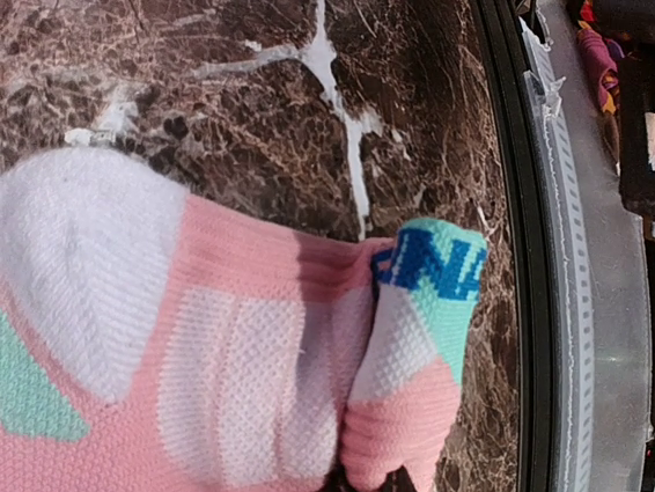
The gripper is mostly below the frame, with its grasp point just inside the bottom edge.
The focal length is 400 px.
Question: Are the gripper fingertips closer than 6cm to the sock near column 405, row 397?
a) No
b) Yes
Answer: b) Yes

